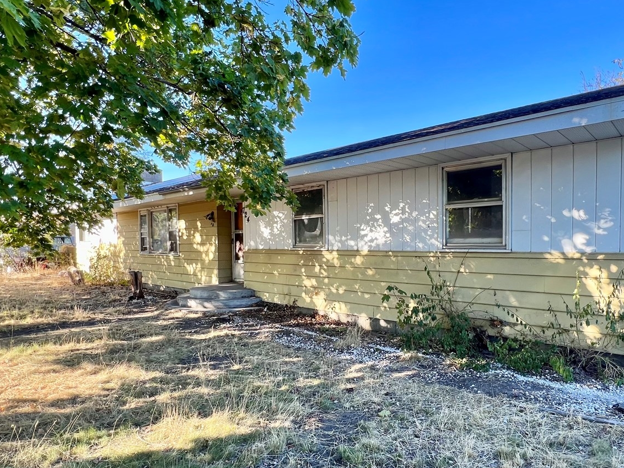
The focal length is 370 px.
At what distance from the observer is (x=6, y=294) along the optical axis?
1089 cm

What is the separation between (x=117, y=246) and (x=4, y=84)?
12462mm

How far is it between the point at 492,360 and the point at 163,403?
4.07 m

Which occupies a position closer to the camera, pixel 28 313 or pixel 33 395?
pixel 33 395

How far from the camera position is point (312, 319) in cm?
779

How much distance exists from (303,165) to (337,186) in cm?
93

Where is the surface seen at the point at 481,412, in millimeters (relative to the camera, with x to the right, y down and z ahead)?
(1566, 1645, 3201)

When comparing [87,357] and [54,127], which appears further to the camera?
[87,357]

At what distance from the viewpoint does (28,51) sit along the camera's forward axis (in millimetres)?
3387

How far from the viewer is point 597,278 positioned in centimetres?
438

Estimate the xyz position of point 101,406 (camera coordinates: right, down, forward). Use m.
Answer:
(-2.00, 1.65, 3.54)

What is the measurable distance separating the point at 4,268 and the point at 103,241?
5.17 meters

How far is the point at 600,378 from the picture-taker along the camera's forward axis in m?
4.02

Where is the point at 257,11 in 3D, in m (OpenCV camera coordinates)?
(-0.62, -2.58, 4.46)

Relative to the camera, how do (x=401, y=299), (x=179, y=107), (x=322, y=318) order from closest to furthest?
(x=179, y=107) → (x=401, y=299) → (x=322, y=318)

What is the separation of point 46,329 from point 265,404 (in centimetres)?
569

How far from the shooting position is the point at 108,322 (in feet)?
25.2

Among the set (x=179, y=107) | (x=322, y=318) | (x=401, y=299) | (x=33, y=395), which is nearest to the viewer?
(x=33, y=395)

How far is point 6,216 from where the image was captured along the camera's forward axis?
4.70m

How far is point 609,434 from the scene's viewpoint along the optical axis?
278 cm

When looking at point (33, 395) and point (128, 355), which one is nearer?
point (33, 395)

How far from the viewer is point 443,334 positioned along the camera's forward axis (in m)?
5.34

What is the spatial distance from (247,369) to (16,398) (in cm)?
230
